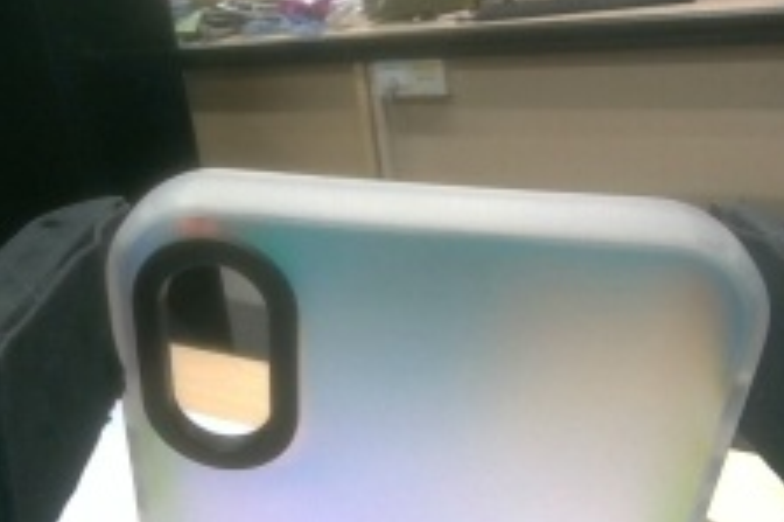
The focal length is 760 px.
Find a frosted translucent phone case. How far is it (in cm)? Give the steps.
Pixel: (519, 331)
Opposite edges: (127, 390), (743, 390)
Span in the image = 743 - 127 = 616 px
Real span ≈ 6.8 cm
Distance from the camera = focal length * real span / span in the image = 760 * 6.8 / 616 = 8.4 cm
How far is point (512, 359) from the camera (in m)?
0.081
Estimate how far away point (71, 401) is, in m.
0.083
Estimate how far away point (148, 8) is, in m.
1.435
